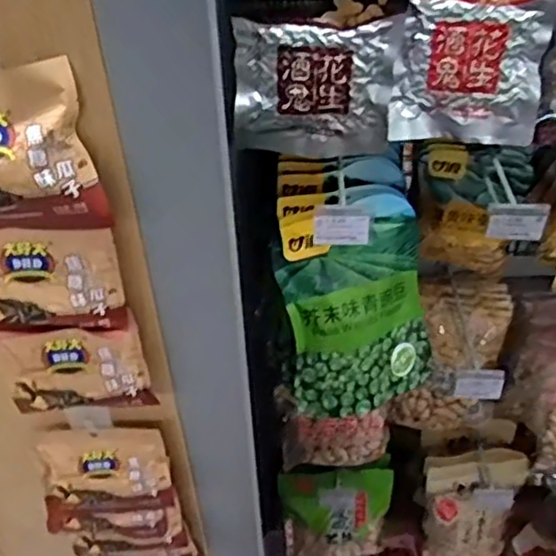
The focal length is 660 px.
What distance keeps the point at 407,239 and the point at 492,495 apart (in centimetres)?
54.3

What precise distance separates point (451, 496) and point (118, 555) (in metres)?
0.67

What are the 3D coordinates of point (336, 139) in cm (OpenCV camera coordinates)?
(6.2, -14.5, 68.4)

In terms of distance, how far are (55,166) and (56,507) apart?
0.39 meters

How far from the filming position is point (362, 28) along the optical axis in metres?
0.60

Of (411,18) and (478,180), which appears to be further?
(478,180)

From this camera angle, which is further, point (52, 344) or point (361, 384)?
point (361, 384)

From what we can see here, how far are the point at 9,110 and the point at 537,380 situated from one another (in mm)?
881

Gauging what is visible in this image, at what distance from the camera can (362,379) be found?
758 millimetres

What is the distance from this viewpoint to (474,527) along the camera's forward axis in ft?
3.98

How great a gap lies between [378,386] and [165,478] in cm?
27.1

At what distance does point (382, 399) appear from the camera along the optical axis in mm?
780

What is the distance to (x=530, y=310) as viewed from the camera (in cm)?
104.4

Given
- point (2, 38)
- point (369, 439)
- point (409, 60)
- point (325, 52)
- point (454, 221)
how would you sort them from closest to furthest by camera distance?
1. point (2, 38)
2. point (325, 52)
3. point (409, 60)
4. point (454, 221)
5. point (369, 439)

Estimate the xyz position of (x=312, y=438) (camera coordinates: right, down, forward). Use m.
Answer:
(0.050, 0.229, 0.970)

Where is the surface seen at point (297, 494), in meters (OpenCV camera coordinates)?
(0.034, 0.363, 1.144)

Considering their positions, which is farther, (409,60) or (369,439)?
(369,439)

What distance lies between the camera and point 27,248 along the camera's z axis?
1.437 ft

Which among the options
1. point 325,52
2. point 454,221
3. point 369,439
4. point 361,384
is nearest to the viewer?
point 325,52

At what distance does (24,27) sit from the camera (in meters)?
0.34

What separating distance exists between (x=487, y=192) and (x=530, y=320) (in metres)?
0.34

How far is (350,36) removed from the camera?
603 millimetres

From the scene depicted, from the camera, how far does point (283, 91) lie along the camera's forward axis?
0.64 meters
